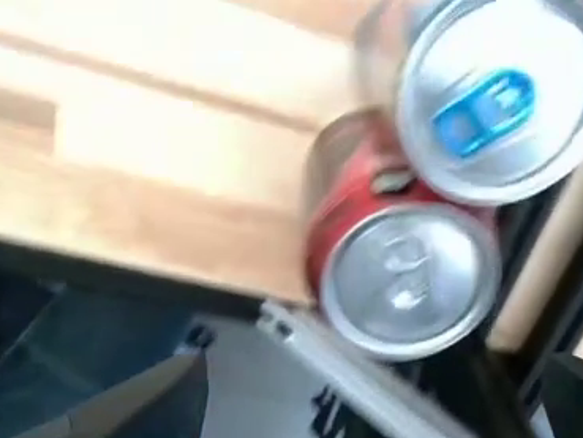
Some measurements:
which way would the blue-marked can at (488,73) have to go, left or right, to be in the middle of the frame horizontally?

Left

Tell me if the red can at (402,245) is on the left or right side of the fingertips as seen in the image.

Right

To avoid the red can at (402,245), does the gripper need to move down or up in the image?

Down

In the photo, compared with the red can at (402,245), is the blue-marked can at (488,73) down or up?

Up

